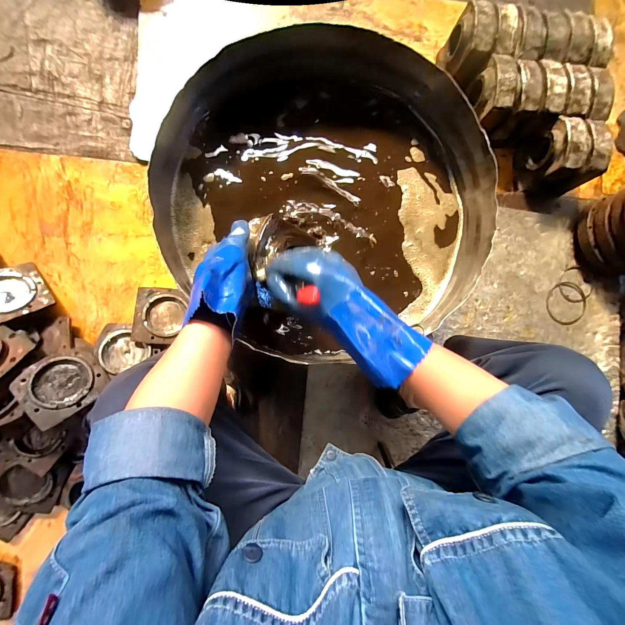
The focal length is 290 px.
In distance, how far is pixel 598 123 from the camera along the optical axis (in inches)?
32.45

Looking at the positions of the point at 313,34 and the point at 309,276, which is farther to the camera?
the point at 313,34

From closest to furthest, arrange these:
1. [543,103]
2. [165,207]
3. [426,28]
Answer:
[165,207] → [543,103] → [426,28]

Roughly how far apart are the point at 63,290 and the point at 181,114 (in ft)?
2.329

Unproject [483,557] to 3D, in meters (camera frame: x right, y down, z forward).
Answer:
(0.115, 0.165, 0.192)

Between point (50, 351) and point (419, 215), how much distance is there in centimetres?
103.0

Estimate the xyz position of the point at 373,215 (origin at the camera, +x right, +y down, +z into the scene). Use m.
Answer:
(0.123, -0.196, 0.576)

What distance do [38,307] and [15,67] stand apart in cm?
77.7

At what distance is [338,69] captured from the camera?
0.561 meters

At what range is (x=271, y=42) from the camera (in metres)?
0.512

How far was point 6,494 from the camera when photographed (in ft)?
2.689

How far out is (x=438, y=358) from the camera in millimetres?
320

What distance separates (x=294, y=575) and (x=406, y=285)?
0.487m

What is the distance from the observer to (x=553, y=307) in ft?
3.073

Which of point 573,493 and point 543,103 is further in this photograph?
point 543,103

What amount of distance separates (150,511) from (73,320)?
0.880 metres

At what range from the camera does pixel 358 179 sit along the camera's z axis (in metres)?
0.584

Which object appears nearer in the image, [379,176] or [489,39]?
[379,176]

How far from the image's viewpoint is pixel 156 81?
35.81 inches

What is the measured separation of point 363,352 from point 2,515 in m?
1.216

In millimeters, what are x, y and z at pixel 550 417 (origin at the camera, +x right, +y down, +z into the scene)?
(211, 93, 254)

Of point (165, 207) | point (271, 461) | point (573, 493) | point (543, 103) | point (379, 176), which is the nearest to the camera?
point (573, 493)

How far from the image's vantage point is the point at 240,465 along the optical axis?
38.8cm
